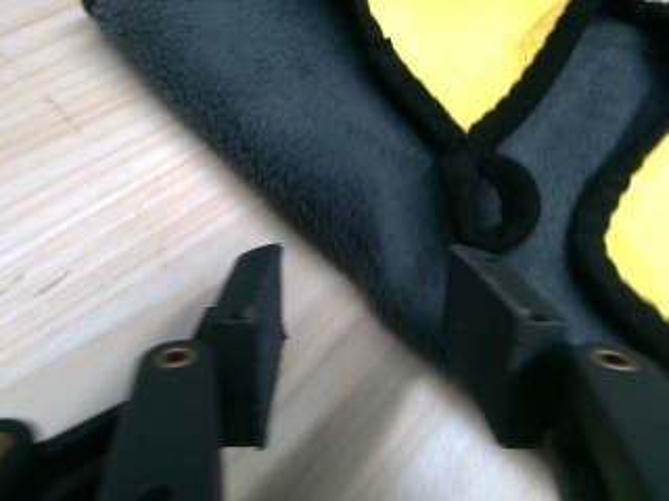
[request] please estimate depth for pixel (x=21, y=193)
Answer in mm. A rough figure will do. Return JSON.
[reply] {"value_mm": 122}
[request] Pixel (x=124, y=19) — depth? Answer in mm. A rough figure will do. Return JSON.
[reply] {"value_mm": 137}
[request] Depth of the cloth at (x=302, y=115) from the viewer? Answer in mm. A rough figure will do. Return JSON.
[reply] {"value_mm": 137}
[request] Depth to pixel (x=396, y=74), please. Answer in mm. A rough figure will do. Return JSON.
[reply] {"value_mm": 149}
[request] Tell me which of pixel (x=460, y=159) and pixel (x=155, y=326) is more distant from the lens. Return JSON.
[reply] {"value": "pixel (x=460, y=159)"}
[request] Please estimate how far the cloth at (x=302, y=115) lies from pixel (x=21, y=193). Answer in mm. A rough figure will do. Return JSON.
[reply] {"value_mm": 81}
